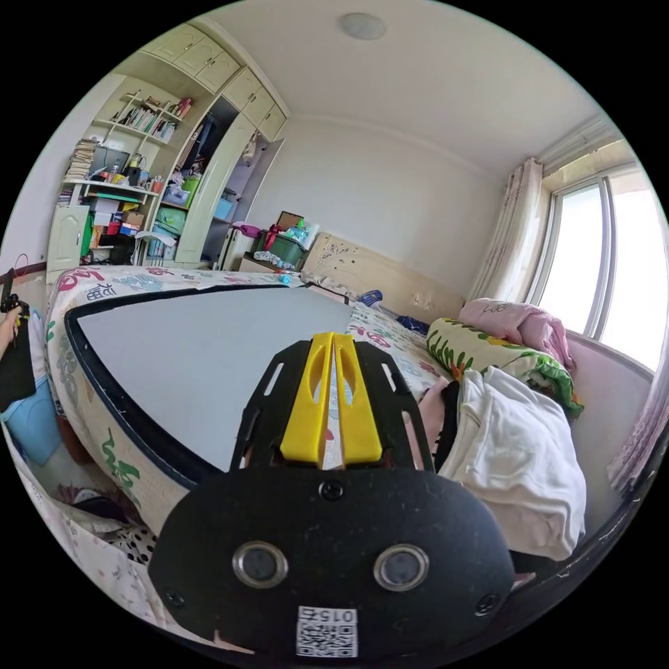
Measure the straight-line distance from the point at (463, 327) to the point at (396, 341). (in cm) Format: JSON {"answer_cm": 40.2}
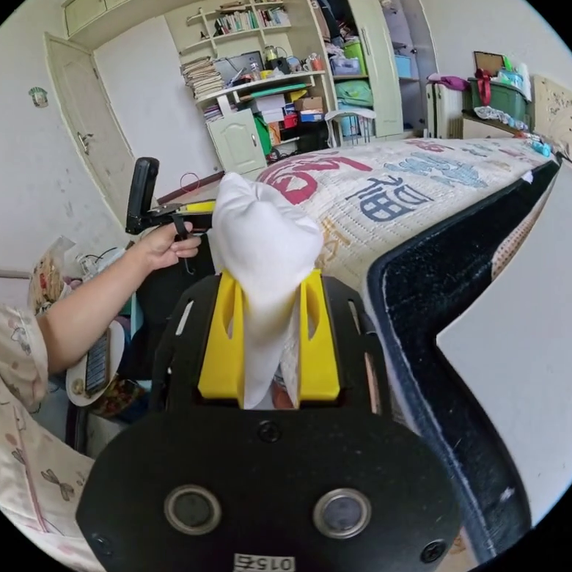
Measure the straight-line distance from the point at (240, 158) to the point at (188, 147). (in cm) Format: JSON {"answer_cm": 74.9}
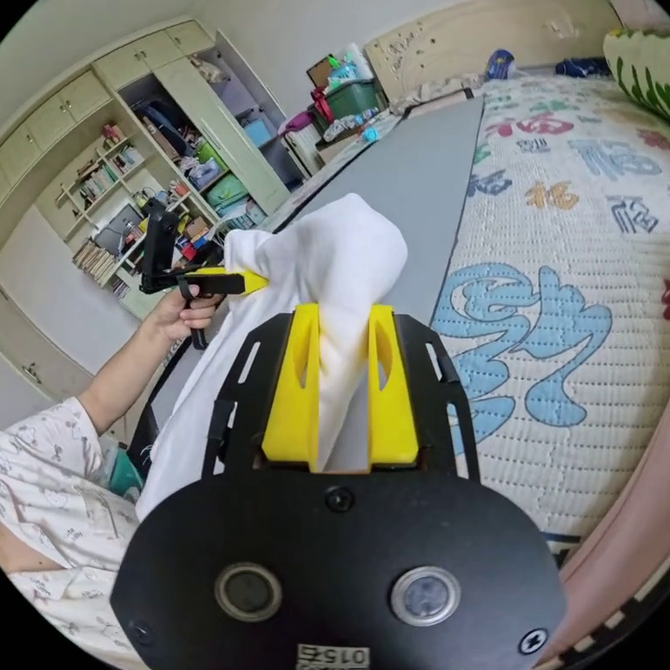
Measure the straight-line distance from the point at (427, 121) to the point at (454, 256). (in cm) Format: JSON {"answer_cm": 81.5}
